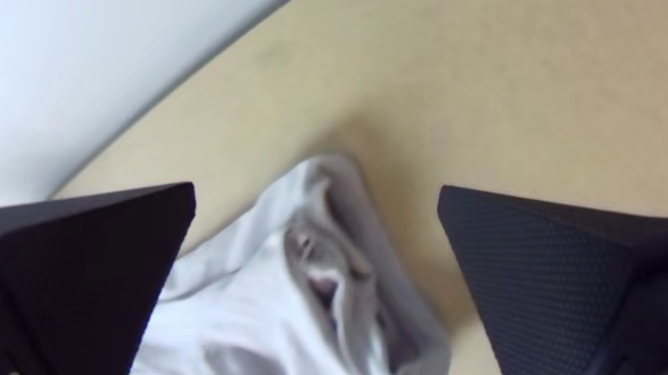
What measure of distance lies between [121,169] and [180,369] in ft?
0.846

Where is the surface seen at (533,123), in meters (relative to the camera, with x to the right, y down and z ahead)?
(0.137, -0.038, 0.242)

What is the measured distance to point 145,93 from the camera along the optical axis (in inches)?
17.08

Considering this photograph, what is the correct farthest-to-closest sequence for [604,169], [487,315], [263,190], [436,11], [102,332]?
[263,190] > [436,11] > [604,169] > [487,315] > [102,332]

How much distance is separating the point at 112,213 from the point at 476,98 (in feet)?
0.815

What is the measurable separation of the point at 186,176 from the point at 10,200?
0.454 m

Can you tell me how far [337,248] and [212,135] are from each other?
0.186 meters

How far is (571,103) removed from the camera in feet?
0.747

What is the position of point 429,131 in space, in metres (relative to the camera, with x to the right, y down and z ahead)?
(0.069, -0.039, 0.276)

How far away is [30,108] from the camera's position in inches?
14.04

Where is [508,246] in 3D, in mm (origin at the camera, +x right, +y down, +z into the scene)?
(38, 14, 80)

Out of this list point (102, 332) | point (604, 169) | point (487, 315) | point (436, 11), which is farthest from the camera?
point (436, 11)

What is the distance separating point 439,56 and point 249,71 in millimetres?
179

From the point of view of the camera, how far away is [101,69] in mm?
359

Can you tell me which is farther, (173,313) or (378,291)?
(173,313)

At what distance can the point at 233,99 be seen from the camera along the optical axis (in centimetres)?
35.9

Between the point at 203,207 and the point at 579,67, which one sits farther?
the point at 203,207

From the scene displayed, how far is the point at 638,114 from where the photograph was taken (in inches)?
8.05

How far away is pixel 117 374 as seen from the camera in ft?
0.234

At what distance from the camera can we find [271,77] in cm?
33.9

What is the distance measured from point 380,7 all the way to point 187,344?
393 millimetres

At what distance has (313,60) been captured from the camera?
319mm
